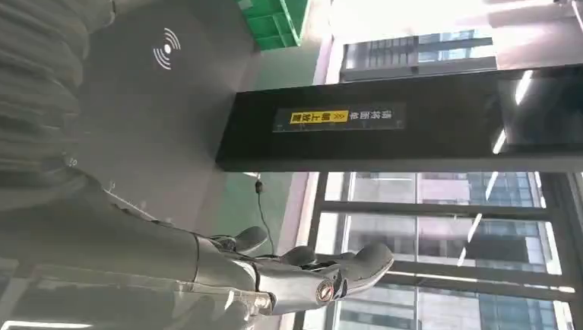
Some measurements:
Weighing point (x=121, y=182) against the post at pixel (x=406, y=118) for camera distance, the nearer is point (x=121, y=182).
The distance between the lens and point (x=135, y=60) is 371 millimeters.
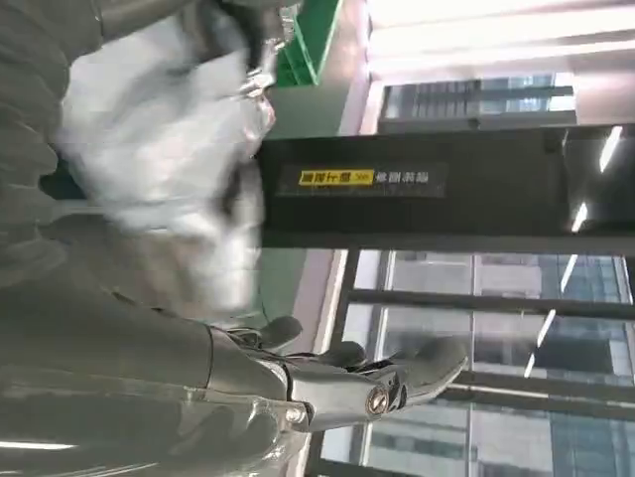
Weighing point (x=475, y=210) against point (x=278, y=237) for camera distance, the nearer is point (x=475, y=210).
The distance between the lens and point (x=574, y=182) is 382 millimeters.
